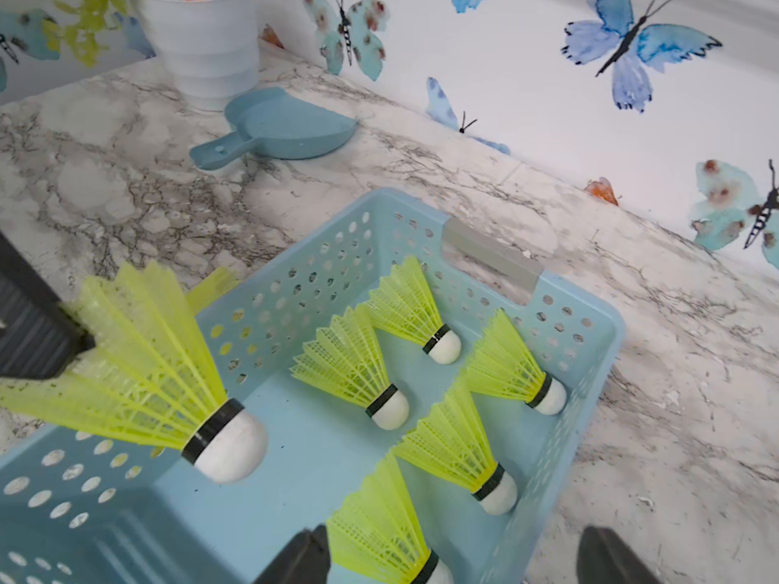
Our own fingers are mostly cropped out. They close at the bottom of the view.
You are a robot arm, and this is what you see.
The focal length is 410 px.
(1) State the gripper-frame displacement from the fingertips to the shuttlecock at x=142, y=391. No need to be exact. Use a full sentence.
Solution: Using the gripper's own axes, the move from the fingertips to the shuttlecock at x=142, y=391 is 0.10 m left, 0.01 m up and 0.04 m forward.
